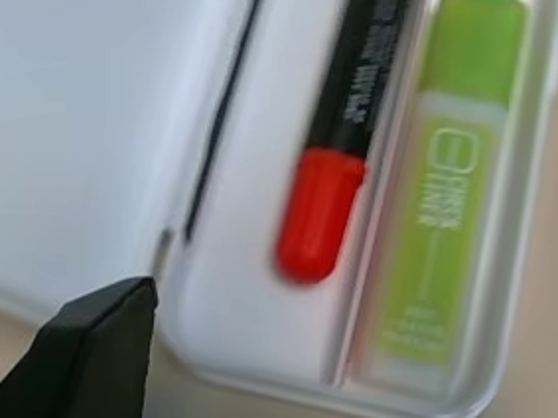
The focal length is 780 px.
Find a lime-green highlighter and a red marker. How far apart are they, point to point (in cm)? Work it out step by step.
Lime-green highlighter: at (448, 174), depth ≈ 19.8 cm
Red marker: at (326, 184), depth ≈ 19.7 cm
Difference in the image plane ≈ 3.1 cm
Depth difference = 19.8 − 19.7 = 0.1 cm
Straight-line distance = √(difference in the image plane² + depth difference²) = √(3.1² + 0.1²) = 3.1 cm
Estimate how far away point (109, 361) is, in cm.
10.1
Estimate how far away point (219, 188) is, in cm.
20.6
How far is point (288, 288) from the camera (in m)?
0.198
